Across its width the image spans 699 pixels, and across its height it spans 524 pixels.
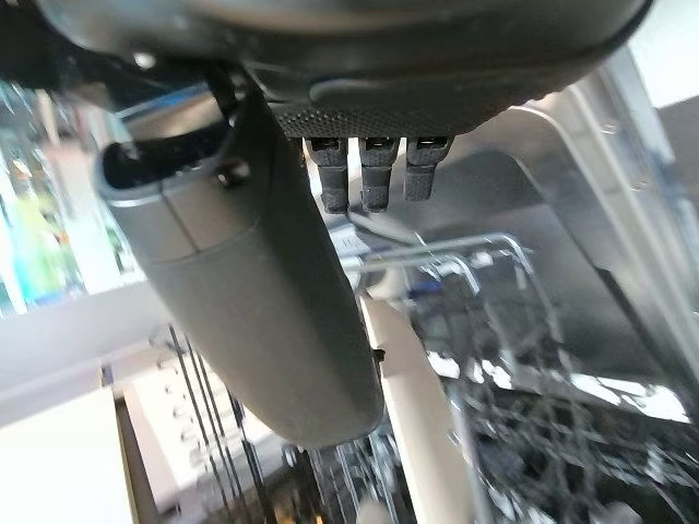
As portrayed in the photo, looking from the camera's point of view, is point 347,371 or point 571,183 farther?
point 571,183

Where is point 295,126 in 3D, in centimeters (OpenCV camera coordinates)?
(-1.2, -3.2, 7.2)

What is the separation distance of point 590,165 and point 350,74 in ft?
0.640

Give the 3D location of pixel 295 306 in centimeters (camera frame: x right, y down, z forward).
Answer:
(-1.0, 0.6, 6.4)

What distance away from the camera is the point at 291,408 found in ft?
0.269

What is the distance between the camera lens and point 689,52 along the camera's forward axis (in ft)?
0.482

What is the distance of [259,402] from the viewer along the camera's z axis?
0.080 m

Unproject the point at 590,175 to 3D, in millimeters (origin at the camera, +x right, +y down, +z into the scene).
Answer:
(139, -57, 191)

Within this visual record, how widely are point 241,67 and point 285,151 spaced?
0.048ft

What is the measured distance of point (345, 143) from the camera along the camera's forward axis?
12.1 centimetres

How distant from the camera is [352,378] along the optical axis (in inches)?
3.38

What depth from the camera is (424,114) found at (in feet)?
0.218

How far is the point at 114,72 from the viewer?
0.046 metres

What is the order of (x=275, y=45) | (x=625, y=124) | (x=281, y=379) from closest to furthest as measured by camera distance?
(x=275, y=45), (x=281, y=379), (x=625, y=124)

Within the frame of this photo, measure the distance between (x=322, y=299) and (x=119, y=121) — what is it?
0.046 meters

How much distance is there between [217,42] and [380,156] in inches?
3.67

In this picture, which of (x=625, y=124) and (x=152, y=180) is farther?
(x=625, y=124)

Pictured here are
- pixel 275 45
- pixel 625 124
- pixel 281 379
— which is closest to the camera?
pixel 275 45

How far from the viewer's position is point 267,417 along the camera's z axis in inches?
3.41

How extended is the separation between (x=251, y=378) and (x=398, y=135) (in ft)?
0.215

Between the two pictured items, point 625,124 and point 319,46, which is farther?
point 625,124

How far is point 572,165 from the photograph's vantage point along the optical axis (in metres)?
0.193

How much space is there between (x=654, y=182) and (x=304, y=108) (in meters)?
0.213
